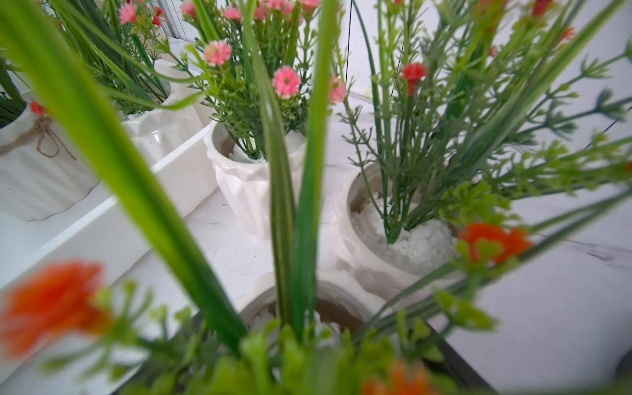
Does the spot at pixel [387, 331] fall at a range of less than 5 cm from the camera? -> No.
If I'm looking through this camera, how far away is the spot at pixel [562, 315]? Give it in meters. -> 0.147 m.
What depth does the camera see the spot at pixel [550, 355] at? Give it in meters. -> 0.136 m.
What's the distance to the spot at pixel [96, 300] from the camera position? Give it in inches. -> 1.2 in.
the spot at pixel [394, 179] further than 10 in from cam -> No.
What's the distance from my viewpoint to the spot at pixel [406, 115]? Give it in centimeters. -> 8.2 cm.
